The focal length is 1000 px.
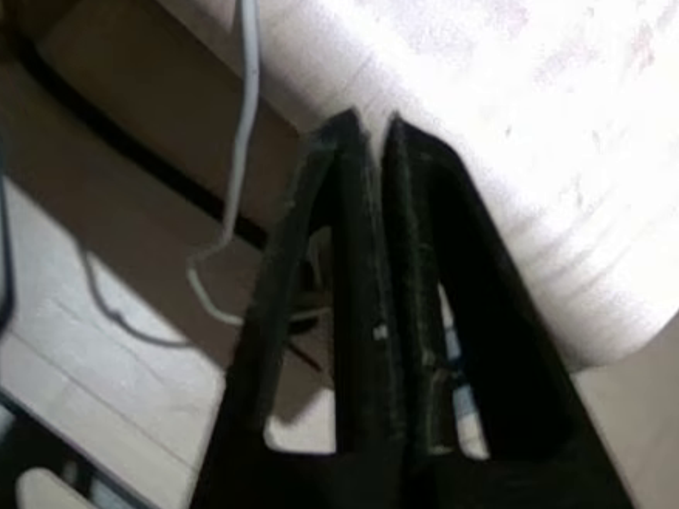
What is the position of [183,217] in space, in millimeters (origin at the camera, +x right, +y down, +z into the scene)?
(-174, -43, 1095)

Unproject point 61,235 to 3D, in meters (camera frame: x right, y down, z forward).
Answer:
(-0.301, -0.021, 1.057)

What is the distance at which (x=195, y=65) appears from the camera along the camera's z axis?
1119 mm

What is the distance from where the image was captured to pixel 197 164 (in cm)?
111.1

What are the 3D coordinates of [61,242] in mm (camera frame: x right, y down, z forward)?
(-300, -15, 1057)

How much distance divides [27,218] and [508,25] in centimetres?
74.0

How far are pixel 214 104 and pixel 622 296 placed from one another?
0.760 m

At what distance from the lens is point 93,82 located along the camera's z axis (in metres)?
1.087

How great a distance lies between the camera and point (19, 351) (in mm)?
1037

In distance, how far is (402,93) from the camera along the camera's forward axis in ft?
1.361

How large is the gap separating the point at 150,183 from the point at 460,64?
2.332 ft

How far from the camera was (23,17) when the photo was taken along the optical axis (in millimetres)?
1056

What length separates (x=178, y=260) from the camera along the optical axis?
1.090m

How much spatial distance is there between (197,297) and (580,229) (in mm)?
714

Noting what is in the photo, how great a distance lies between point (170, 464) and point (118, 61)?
448mm

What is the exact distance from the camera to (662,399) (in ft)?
4.123

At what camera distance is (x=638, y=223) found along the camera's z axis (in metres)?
0.435
